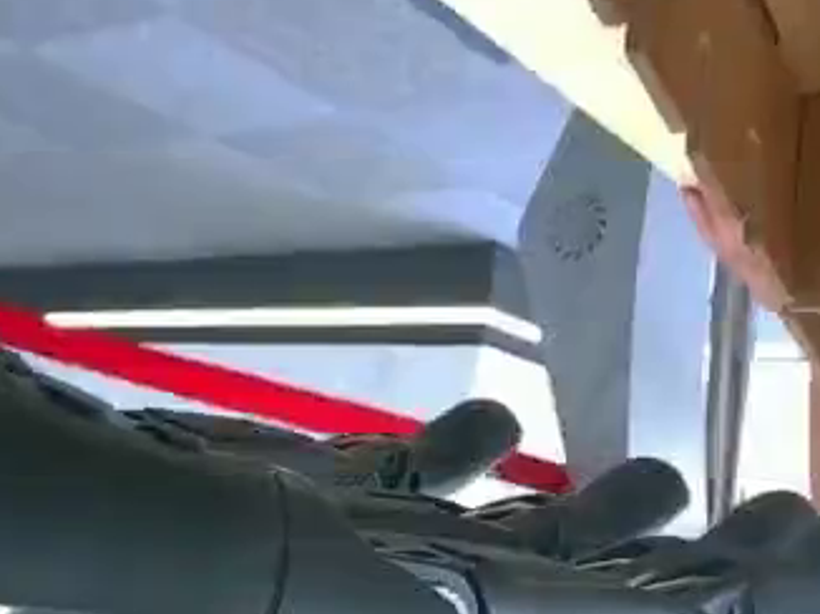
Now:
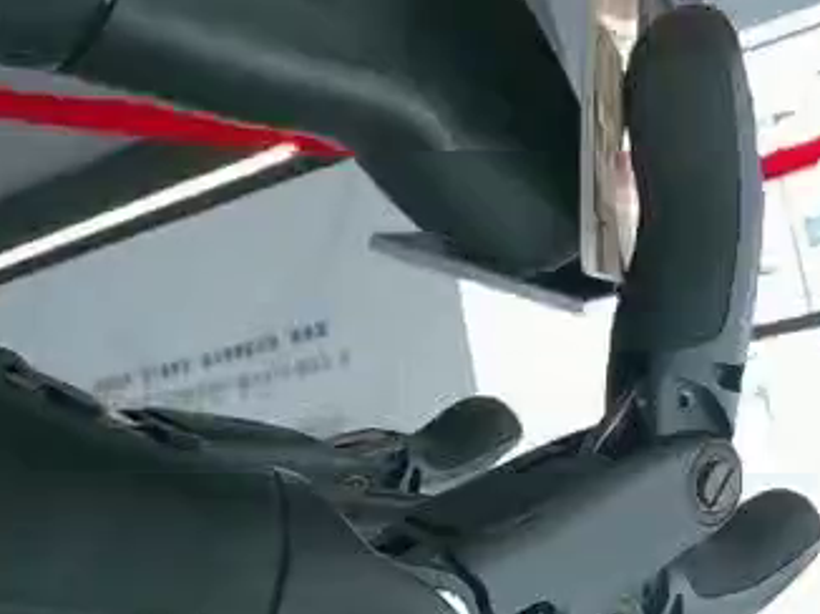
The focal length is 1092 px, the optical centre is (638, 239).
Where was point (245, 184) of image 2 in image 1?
[293, 333]
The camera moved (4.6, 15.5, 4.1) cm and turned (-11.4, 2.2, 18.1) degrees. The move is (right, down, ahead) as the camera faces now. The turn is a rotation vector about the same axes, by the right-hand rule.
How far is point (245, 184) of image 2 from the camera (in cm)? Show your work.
Same point in image 1: (293, 333)
Lens distortion: small
Corrected for the turn = (293, 333) rotated by (11.4, -2.2, -18.1) degrees = (262, 229)
Parallax in y = 229 − 184 = 45 px
Pixels from centre = 229 − 239 = -10 px
Depth = (focal length × move down − pixels from centre × move ahead) / parallax = (1092 × 15.5 − (-10) × 4.1) / 45 = (16926 − (-41)) / 45 = 16967 / 45 = 377.0 cm
